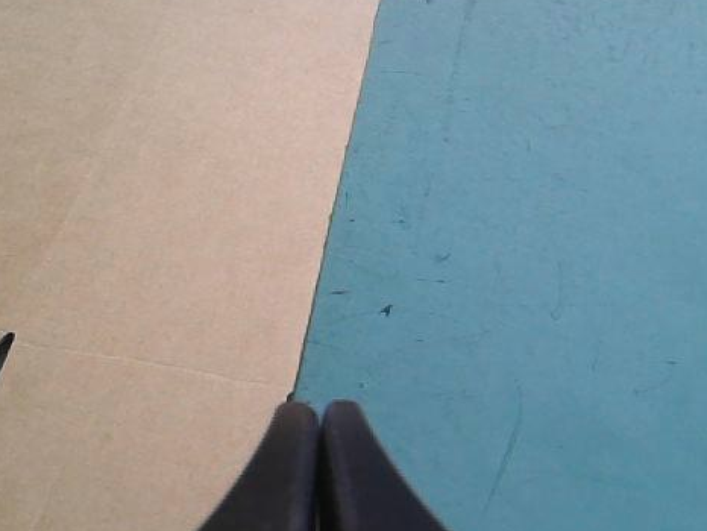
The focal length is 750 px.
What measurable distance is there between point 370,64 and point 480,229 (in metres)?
0.103

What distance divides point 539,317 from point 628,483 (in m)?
0.064

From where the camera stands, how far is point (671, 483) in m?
0.255

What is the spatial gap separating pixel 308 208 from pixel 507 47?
0.140 meters

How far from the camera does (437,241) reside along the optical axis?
299 millimetres

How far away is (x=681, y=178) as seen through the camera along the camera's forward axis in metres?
0.330

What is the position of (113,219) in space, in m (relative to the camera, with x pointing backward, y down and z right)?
(-0.289, -0.018, -0.094)

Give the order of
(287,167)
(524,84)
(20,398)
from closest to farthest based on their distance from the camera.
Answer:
1. (20,398)
2. (287,167)
3. (524,84)

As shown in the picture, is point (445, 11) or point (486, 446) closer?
point (486, 446)

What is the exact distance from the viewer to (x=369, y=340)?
0.272 meters

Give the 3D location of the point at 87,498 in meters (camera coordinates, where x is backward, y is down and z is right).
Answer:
(-0.231, 0.073, -0.083)

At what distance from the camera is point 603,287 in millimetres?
295

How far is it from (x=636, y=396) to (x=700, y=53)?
195 millimetres

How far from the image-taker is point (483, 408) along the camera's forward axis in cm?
26.2

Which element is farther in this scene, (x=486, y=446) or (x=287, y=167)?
(x=287, y=167)

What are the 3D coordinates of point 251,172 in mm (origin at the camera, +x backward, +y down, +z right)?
(-309, -39, -43)

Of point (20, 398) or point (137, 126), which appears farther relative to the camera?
point (137, 126)

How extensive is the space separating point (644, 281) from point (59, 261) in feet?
0.732

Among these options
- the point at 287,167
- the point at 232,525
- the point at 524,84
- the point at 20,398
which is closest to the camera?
the point at 232,525

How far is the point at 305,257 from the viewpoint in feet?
0.948

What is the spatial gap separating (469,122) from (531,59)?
0.055 m

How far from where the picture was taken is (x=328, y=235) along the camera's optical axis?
296 mm

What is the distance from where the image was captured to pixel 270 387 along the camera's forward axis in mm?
258
